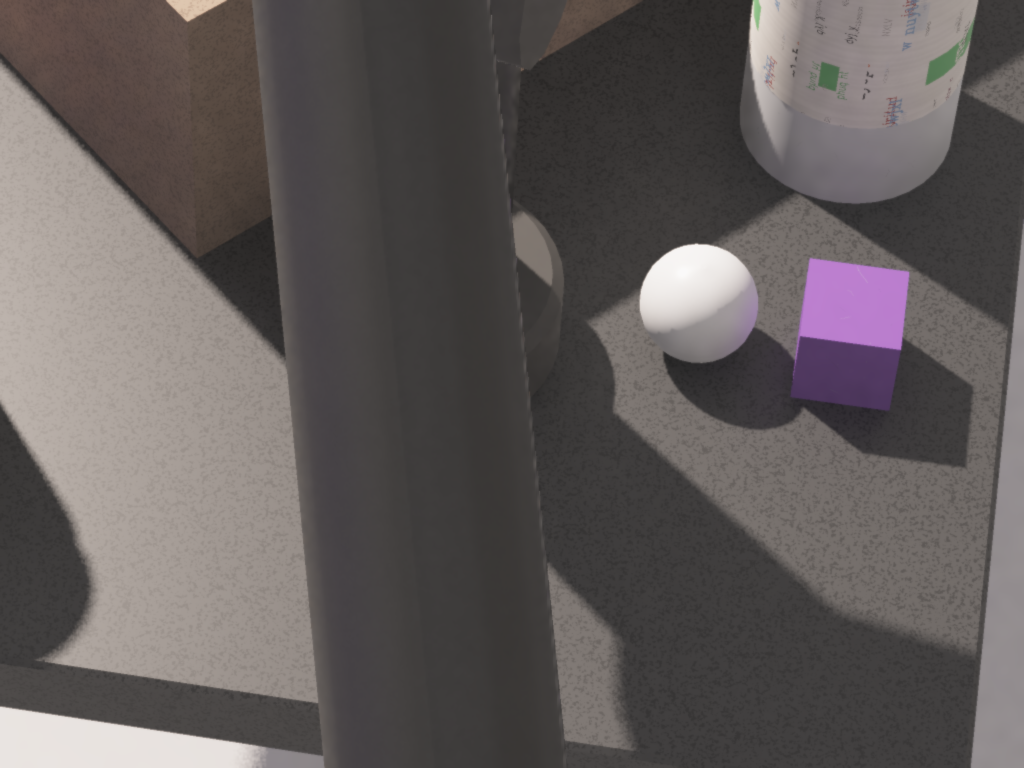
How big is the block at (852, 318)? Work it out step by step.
Actual span ≈ 4.7 cm
Endpoints: (841, 403), (860, 265)
Span in pixels = √((860 - 841)² + (403 - 265)²) = 139 px
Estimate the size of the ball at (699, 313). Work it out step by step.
Actual span ≈ 3.9 cm
Endpoints: (699, 245), (699, 362)
Span in pixels = 362 - 245 = 117 px
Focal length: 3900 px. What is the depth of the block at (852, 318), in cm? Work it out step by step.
Distance = focal length × actual span / span in pixels = 3900 × 4.7 / 139 = 131.9 cm
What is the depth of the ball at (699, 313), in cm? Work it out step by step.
Distance = focal length × actual span / span in pixels = 3900 × 3.9 / 117 = 130.0 cm
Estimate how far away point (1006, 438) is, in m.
2.19
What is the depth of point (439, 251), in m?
0.84
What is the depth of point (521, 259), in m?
1.30
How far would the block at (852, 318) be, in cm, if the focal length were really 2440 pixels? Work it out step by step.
Distance = focal length × actual span / span in pixels = 2440 × 4.7 / 139 = 82.5 cm
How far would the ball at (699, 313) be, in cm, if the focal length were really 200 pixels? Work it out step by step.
Distance = focal length × actual span / span in pixels = 200 × 3.9 / 117 = 6.7 cm
